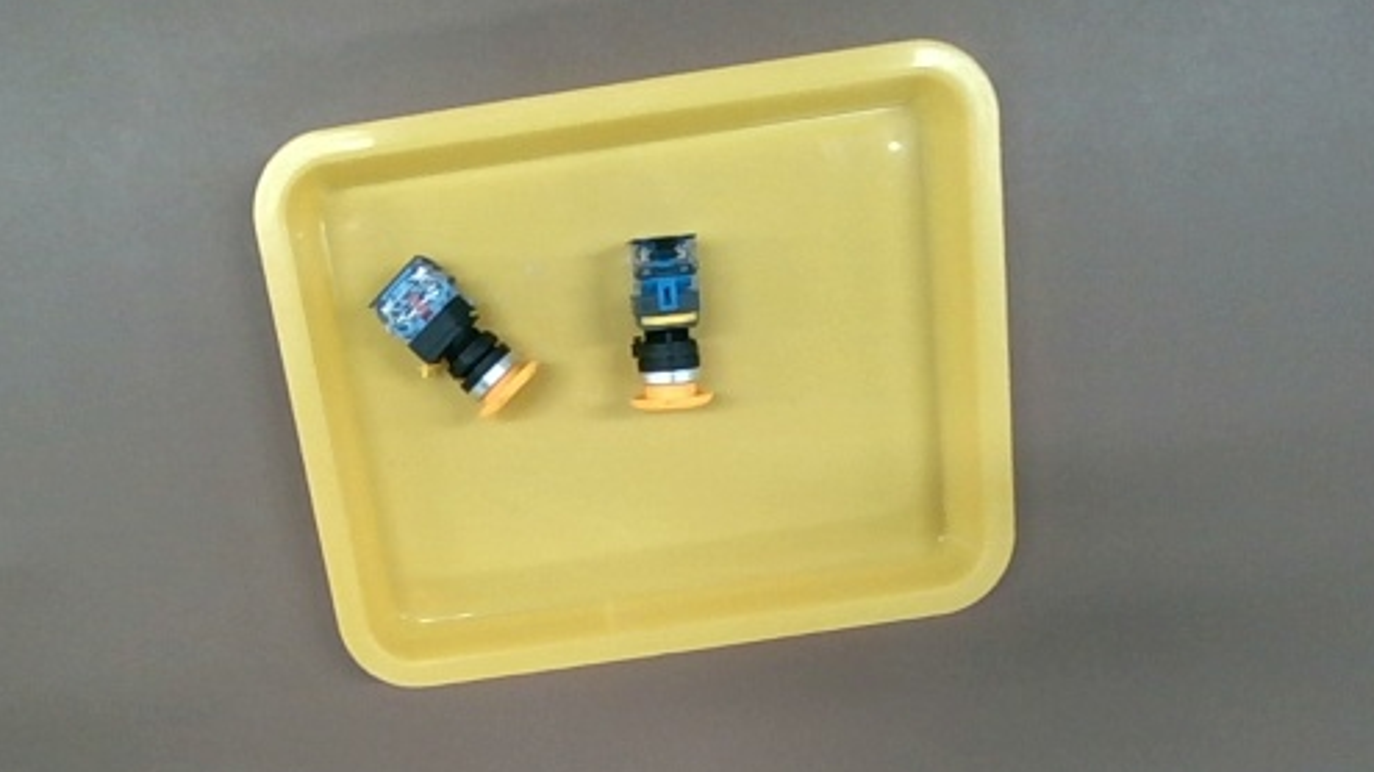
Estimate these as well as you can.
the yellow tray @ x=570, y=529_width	331 millimetres
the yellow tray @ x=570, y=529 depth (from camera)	543 millimetres
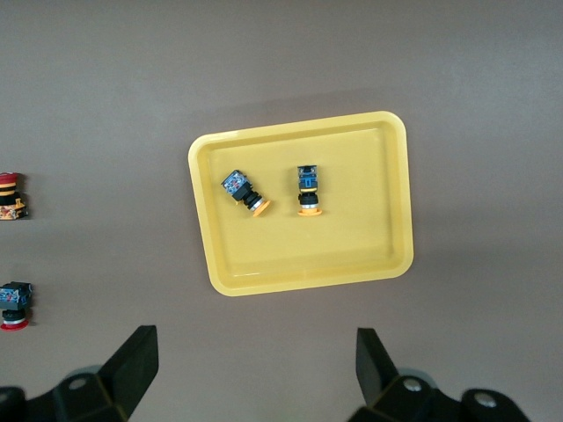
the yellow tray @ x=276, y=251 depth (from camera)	574 millimetres
